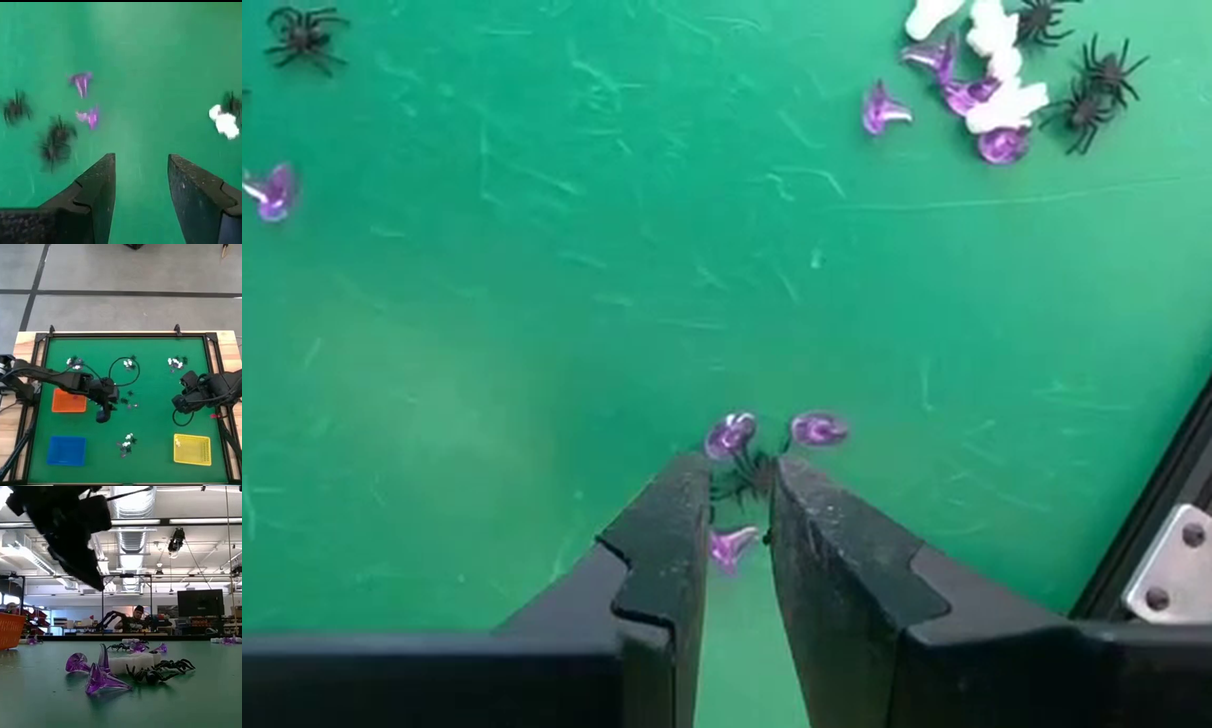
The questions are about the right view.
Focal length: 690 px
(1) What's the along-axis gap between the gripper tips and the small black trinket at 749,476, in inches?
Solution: 6.2 inches
